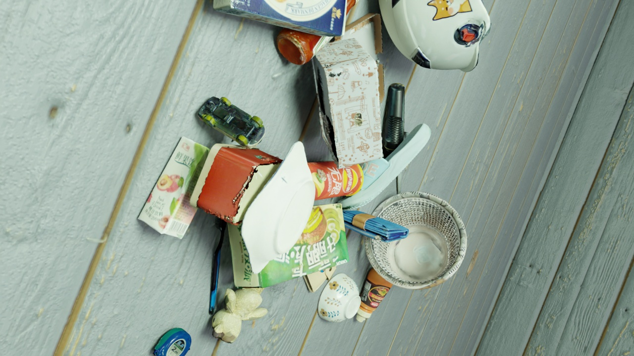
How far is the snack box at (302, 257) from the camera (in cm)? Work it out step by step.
Endpoints: (232, 259), (346, 234)
Real span ≈ 20.1 cm
Span in the image = √((346 - 232)² + (259 - 234)²) = 117 px
Focal length ≈ 450 px
Distance = focal length · real span / span in the image = 450 · 20.1 / 117 = 77.3 cm
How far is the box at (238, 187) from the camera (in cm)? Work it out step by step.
Endpoints: (256, 148), (222, 219)
Real span ≈ 10.7 cm
Span in the image = √((256 - 222)² + (219 - 148)²) = 79 px
Distance = focal length · real span / span in the image = 450 · 10.7 / 79 = 60.9 cm
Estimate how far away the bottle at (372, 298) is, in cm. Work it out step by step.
Endpoints: (383, 278), (355, 319)
Real span ≈ 12.6 cm
Span in the image = √((383 - 355)² + (319 - 278)²) = 50 px
Distance = focal length · real span / span in the image = 450 · 12.6 / 50 = 113.4 cm
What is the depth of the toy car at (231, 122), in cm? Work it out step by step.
Endpoints: (203, 102), (261, 139)
Real span ≈ 9.1 cm
Span in the image = √((261 - 203)² + (139 - 102)²) = 69 px
Distance = focal length · real span / span in the image = 450 · 9.1 / 69 = 59.3 cm
